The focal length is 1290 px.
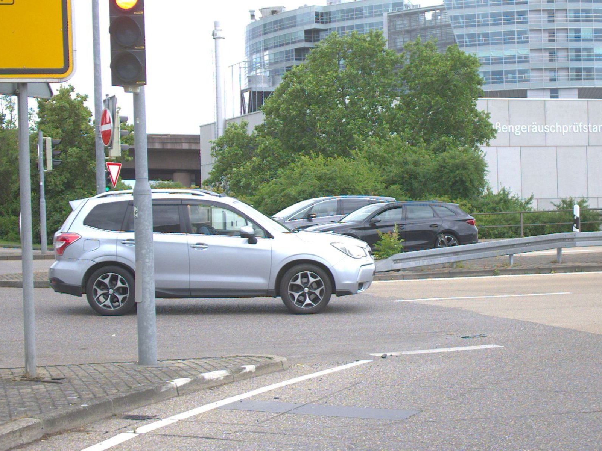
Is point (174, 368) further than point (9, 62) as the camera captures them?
Yes

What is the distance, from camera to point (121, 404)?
8915 mm

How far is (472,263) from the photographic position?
2576 cm

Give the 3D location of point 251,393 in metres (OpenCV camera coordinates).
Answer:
(-0.39, 1.34, 10.31)

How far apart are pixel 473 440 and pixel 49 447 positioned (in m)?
2.64

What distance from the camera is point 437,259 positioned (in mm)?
25505

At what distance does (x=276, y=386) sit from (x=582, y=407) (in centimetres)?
261

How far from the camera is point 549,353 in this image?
13.0 meters

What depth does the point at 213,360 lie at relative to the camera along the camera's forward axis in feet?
41.7

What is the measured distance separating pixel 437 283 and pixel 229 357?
11141 millimetres

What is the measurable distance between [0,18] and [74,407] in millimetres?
3318

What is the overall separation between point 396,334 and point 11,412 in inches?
285

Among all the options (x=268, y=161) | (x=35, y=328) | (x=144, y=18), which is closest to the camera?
(x=144, y=18)

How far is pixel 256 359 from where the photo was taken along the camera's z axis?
40.1 ft

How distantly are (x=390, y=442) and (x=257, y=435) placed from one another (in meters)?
0.88

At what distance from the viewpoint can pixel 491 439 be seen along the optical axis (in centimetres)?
819

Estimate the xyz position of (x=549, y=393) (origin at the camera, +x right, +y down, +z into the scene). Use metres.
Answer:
(2.00, 1.34, 10.34)

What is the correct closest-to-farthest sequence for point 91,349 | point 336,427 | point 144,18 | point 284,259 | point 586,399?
point 336,427, point 586,399, point 144,18, point 91,349, point 284,259

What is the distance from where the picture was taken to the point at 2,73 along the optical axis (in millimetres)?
10172

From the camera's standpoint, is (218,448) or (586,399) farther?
(586,399)

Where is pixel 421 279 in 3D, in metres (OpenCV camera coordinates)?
(2.31, 1.02, 24.72)

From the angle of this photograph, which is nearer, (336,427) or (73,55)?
(336,427)

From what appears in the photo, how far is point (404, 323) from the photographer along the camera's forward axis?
642 inches
